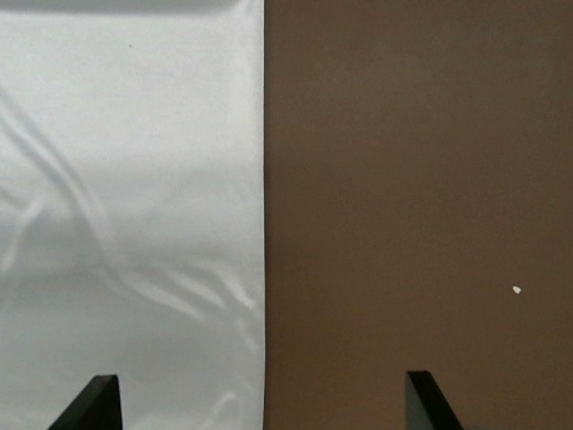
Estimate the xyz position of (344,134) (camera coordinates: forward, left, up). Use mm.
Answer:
(546, -66, 92)

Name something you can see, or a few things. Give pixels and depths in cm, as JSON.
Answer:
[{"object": "bare table", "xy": [457, 151], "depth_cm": 54.5}]

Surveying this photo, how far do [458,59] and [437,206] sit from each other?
0.167 m

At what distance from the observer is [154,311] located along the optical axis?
0.592 metres

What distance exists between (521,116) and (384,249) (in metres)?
0.215

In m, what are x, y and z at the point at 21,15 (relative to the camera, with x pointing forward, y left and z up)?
(0.530, 0.292, 0.220)

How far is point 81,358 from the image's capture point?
23.89 inches

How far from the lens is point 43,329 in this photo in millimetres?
601

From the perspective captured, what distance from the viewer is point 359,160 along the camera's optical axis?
551 mm

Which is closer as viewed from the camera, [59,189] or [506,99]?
[506,99]

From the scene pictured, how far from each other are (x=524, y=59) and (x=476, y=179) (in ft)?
0.466

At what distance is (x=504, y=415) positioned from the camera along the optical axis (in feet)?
1.993

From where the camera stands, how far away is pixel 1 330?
0.602 metres

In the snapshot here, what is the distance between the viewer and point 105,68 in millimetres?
539

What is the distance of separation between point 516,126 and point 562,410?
0.364 m

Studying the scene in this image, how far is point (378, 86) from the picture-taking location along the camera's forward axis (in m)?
0.534

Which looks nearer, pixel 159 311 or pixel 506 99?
pixel 506 99
